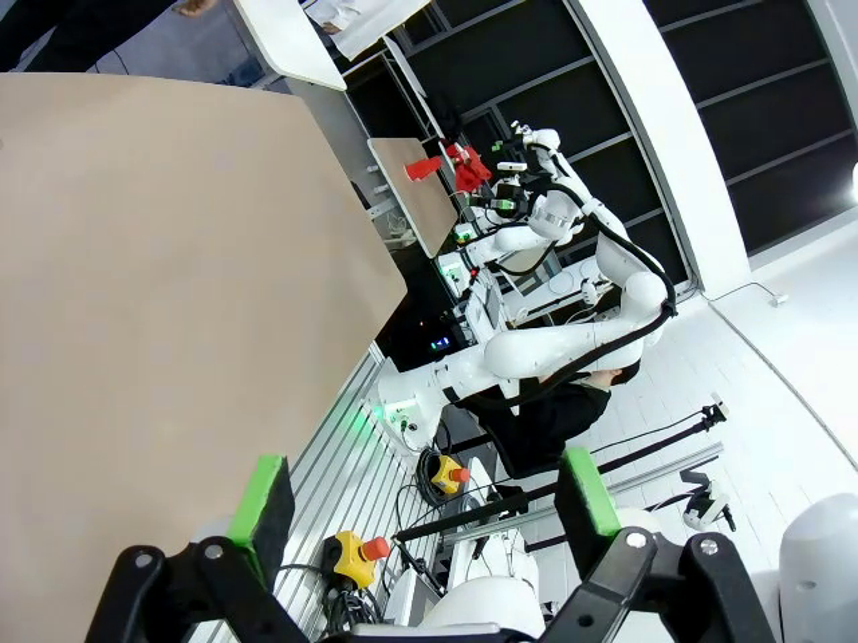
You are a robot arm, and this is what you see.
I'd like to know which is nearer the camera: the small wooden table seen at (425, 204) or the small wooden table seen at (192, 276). The small wooden table seen at (192, 276)
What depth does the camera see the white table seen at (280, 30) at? ~118.5 centimetres
